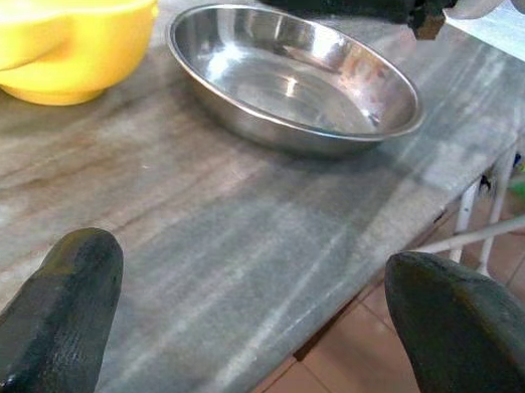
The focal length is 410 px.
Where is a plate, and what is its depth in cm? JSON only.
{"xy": [295, 79], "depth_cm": 28.5}
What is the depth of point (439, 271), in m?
0.08
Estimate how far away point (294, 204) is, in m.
0.20
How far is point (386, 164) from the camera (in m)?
0.25
